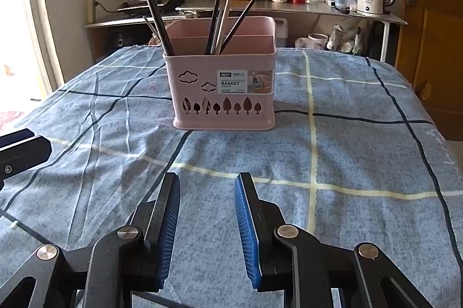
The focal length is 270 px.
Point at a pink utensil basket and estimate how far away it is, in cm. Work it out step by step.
Pixel: (227, 92)
Edges: (168, 73), (274, 73)
Size in pixels = 274 - 168 = 106 px
Real size ≈ 13.8 cm
Depth = focal length * real size / size in pixels = 270 * 13.8 / 106 = 35.2 cm
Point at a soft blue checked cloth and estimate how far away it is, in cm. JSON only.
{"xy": [355, 164], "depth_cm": 27.7}
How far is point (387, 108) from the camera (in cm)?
37.8
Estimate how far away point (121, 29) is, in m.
1.643
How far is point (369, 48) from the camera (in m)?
1.395
